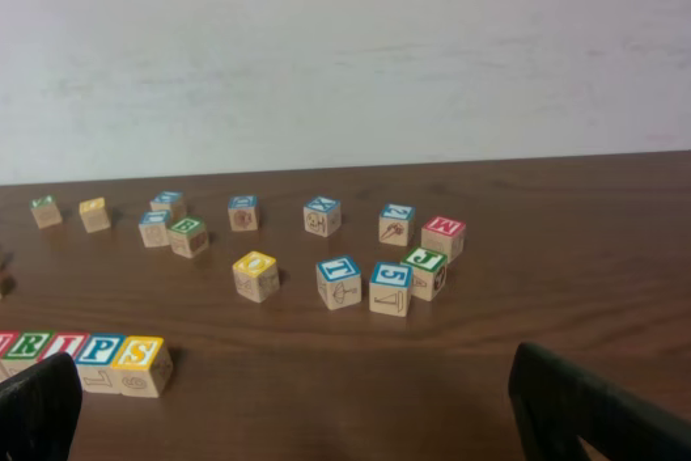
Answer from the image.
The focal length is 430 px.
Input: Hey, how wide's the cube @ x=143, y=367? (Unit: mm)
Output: 42
